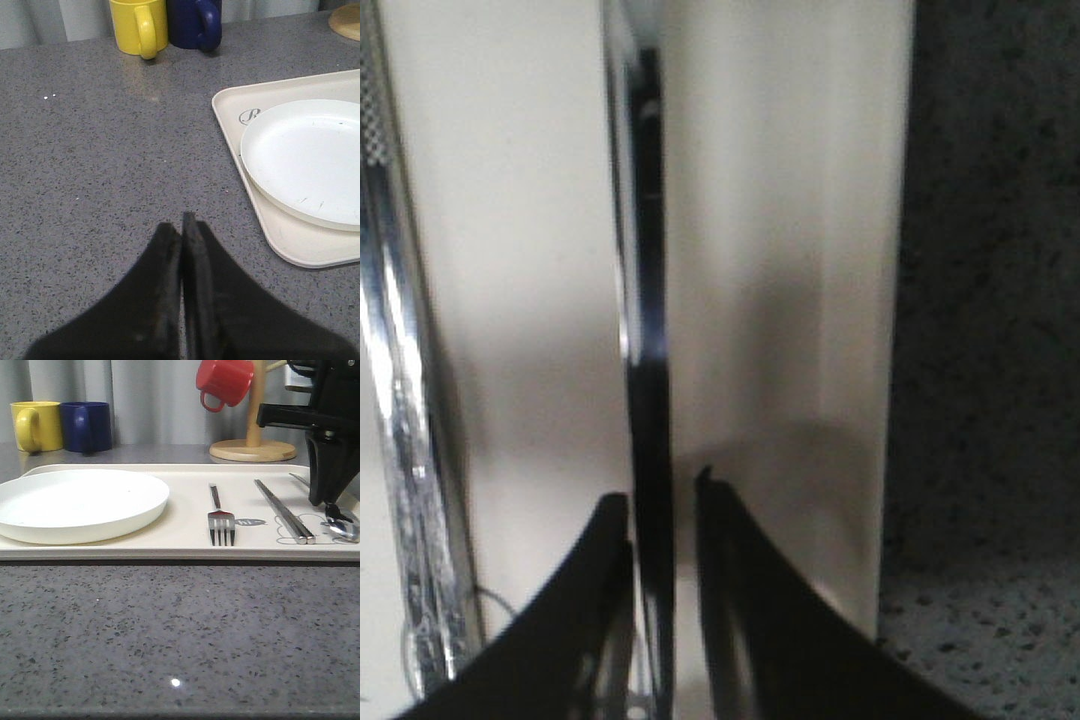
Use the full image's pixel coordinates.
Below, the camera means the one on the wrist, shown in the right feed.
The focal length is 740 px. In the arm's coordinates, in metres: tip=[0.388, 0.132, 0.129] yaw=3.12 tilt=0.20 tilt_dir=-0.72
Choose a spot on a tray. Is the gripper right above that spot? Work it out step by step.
Tray: pixel (778, 225)
Going straight down, the gripper lands at: (678, 519)
Offset right in the picture ≈ 0.016 m
Offset up in the picture ≈ 0.048 m
Picture right, in the arm's axes = (cos(yaw), sin(yaw)) = (cos(3.12), sin(3.12)) = (-1.000, 0.022)
Picture up, in the arm's axes = (-sin(yaw), cos(yaw)) = (-0.022, -1.000)
Move = offset right × picture right + offset up × picture up = 0.016 × (-1.000, 0.022) + 0.048 × (-0.022, -1.000) = (-0.017, -0.048) m
New position = tip + move = (0.388, 0.132) + (-0.017, -0.048) = (0.371, 0.084) m
Length of the move = √((-0.017)² + (-0.048)²) = 0.051 m
Lined up (within 0.02 m)? 0.051 ≥ 0.02, so no
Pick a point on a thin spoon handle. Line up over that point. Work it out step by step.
Thin spoon handle: pixel (639, 270)
Going straight down, the gripper lands at: (678, 519)
Offset right in the picture ≈ -0.005 m
Offset up in the picture ≈ 0.042 m
Picture right, in the arm's axes = (cos(yaw), sin(yaw)) = (cos(3.12), sin(3.12)) = (-1.000, 0.022)
Picture up, in the arm's axes = (-sin(yaw), cos(yaw)) = (-0.022, -1.000)
Move = offset right × picture right + offset up × picture up = -0.005 × (-1.000, 0.022) + 0.042 × (-0.022, -1.000) = (0.004, -0.042) m
New position = tip + move = (0.388, 0.132) + (0.004, -0.042) = (0.392, 0.090) m
Length of the move = √(0.004² + (-0.042)²) = 0.042 m
Lined up already (within 0.02 m)? 0.042 ≥ 0.02, so no
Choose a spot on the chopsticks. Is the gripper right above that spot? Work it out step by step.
Chopsticks: pixel (389, 345)
Going straight down, the gripper lands at: (678, 519)
Offset right in the picture ≈ -0.050 m
Offset up in the picture ≈ 0.029 m
Picture right, in the arm's axes = (cos(yaw), sin(yaw)) = (cos(3.12), sin(3.12)) = (-1.000, 0.022)
Picture up, in the arm's axes = (-sin(yaw), cos(yaw)) = (-0.022, -1.000)
Move = offset right × picture right + offset up × picture up = -0.050 × (-1.000, 0.022) + 0.029 × (-0.022, -1.000) = (0.049, -0.030) m
New position = tip + move = (0.388, 0.132) + (0.049, -0.030) = (0.437, 0.102) m
Length of the move = √(0.049² + (-0.030)²) = 0.057 m
Lined up (within 0.02 m)? 0.057 ≥ 0.02, so no
